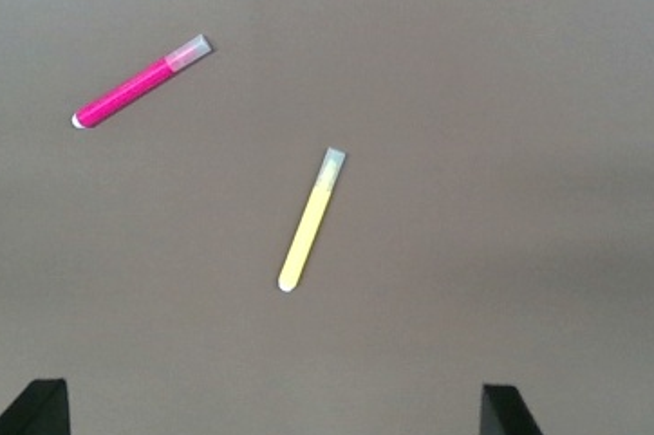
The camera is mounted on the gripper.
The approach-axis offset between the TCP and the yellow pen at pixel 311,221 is 43.6 centimetres.
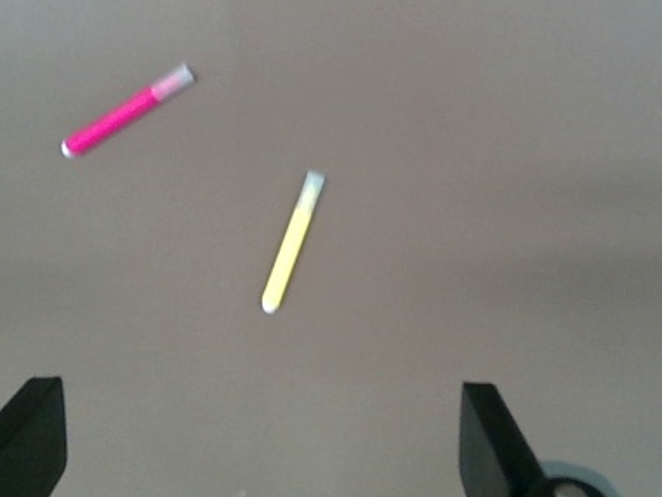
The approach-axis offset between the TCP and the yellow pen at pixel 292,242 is 43.2 centimetres.
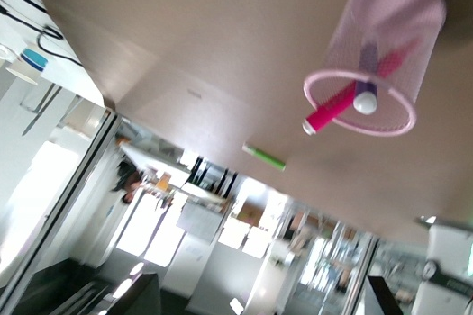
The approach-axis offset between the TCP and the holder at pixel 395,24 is 10.9 centimetres.
